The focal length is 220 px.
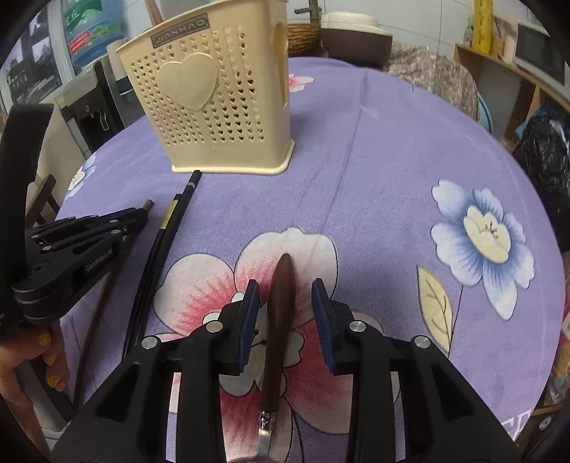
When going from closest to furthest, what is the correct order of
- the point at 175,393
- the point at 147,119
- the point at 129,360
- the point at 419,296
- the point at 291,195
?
the point at 129,360 < the point at 175,393 < the point at 419,296 < the point at 291,195 < the point at 147,119

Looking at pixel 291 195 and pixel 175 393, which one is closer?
pixel 175 393

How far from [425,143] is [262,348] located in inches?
10.78

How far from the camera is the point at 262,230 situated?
158mm

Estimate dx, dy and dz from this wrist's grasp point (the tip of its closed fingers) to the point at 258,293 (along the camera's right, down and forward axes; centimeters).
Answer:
(-1.6, -0.2, -1.3)

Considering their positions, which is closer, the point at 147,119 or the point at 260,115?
the point at 260,115

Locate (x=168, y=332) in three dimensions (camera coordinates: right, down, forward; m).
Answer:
(-0.076, 0.067, 0.117)

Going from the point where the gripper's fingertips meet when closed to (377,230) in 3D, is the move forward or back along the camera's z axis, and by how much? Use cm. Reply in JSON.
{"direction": "forward", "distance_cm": 2.1}

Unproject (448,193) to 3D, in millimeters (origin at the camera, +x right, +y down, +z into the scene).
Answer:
(156, -35, 165)

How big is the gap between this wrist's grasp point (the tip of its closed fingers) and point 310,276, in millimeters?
17

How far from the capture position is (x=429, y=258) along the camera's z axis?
131 mm

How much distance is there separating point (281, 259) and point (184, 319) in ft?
0.247

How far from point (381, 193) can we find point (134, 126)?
46.6 cm

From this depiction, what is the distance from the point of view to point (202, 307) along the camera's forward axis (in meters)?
0.127

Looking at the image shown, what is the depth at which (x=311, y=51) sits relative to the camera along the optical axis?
61.0cm

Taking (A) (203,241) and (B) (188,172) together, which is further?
(B) (188,172)

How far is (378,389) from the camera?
0.151ft

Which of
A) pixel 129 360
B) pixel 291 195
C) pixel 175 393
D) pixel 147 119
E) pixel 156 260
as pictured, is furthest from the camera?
pixel 147 119

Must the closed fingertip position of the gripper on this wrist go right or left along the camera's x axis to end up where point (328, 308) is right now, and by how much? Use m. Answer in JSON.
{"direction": "right", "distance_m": 0.018}

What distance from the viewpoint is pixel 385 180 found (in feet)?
0.591

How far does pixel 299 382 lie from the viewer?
0.097 metres

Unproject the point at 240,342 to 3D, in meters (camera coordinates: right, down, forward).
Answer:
(-0.017, 0.043, 0.074)

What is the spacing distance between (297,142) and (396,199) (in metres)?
0.120

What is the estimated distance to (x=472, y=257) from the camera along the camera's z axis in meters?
0.125

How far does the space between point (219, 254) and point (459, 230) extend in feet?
0.634

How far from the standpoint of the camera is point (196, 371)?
0.054m

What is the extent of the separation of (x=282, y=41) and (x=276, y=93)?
0.161 feet
